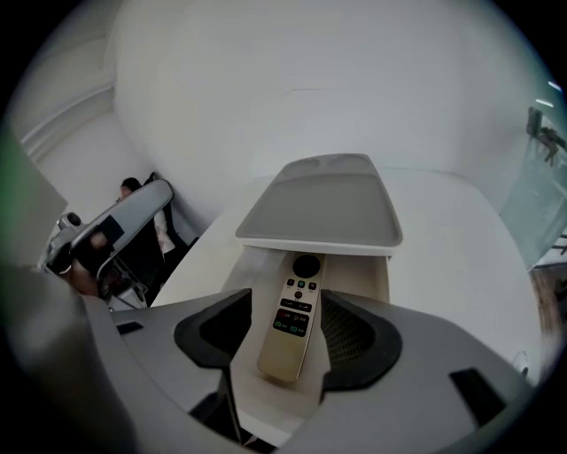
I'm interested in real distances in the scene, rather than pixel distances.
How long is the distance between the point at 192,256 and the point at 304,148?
467 mm

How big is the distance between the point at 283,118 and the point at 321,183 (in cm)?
31.0

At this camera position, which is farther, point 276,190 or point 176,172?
point 176,172

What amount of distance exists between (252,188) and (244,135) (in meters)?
0.209

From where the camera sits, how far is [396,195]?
0.263m

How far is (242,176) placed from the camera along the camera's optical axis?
0.583 meters

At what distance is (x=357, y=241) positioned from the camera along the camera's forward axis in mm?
118

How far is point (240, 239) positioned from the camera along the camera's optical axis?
171 mm

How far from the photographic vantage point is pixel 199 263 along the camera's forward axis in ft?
0.935

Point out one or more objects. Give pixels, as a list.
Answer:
- gold remote control (293, 319)
- white box (244, 285)

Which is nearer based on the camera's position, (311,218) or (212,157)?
(311,218)

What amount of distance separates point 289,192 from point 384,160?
34.7cm

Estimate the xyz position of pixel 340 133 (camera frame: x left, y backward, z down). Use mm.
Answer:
(-163, -328, -270)

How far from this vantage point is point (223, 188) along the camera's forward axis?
69.3 centimetres

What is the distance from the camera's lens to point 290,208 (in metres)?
0.183

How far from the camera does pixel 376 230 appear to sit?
11.8 centimetres

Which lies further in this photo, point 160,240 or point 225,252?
point 160,240

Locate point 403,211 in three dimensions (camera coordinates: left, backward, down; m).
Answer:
(-0.252, -0.228, -0.030)
